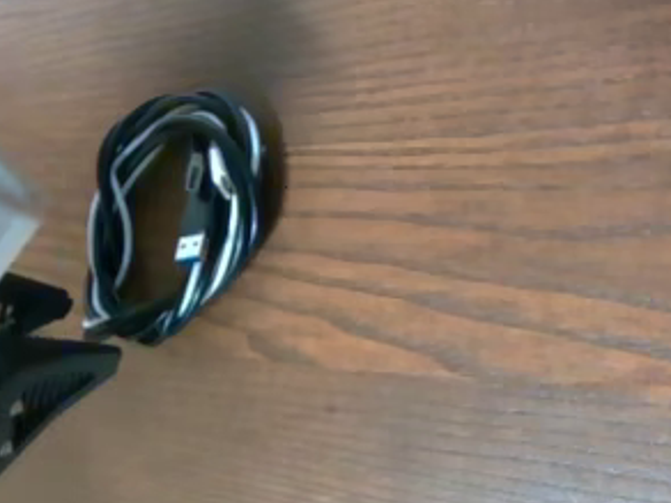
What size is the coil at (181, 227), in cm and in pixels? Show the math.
Real size ≈ 11.3 cm
Opposite edges: (167, 339), (199, 93)
Size in the image = √((199 − 167)² + (339 − 93)²) = 248 px
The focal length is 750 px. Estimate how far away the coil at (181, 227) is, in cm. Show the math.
Distance = focal length × real size / size in the image = 750 × 11.3 / 248 = 34.2 cm
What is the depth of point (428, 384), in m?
0.278
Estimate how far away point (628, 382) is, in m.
0.239
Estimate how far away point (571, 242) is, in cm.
25.3
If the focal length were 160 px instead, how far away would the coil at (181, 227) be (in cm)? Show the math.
Distance = focal length × real size / size in the image = 160 × 11.3 / 248 = 7.3 cm
